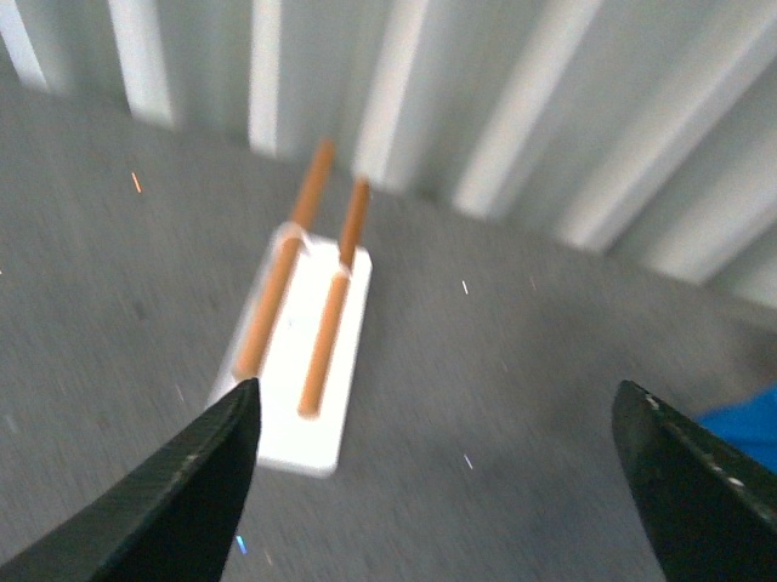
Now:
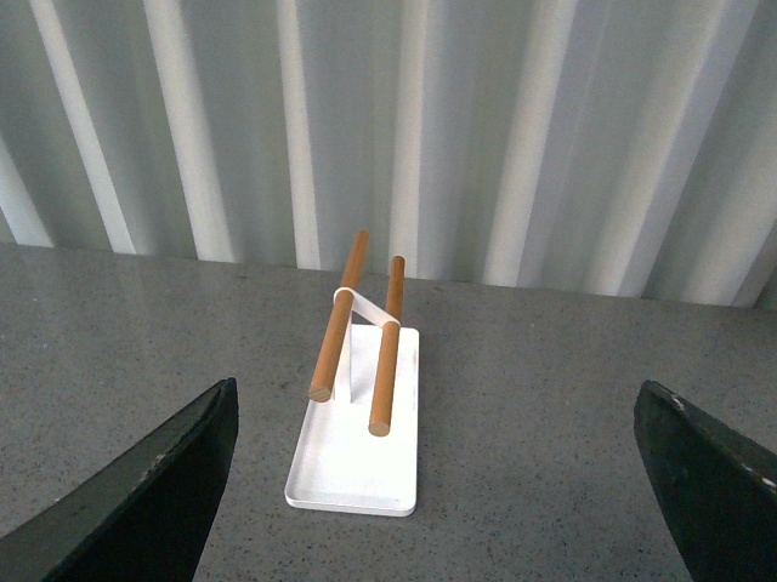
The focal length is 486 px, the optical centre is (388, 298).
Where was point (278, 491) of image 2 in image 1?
hidden
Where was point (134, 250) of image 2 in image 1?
[46, 83]
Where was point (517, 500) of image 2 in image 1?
[434, 467]
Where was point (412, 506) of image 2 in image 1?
[331, 465]
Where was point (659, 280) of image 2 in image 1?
[626, 239]
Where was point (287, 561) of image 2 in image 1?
hidden
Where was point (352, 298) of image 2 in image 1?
[301, 248]
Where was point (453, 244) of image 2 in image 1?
[428, 158]
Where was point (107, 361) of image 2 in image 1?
[5, 237]
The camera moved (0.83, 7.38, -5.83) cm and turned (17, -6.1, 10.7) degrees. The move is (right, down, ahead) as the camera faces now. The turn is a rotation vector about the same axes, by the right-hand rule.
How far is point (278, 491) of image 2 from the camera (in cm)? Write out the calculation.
In image 1: hidden, so can't triangulate
Estimated depth ≈ 40.2 cm
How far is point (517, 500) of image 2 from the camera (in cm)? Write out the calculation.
In image 1: (434, 467)
Lens distortion: small
Without the rotation = (434, 467) rotated by (-17, 6.1, -10.7) degrees = (551, 639)
Shift in y = 639 − 500 = 139 px
Pixels from centre = 639 − 298 = 341 px
Depth = (focal length × move down − pixels from centre × move ahead) ÷ shift = (486 × 7.38 − 341 × (-5.83)) ÷ 139 = (3586.68 − (-1988.03)) ÷ 139 = 5574.71 ÷ 139 = 40.1 cm
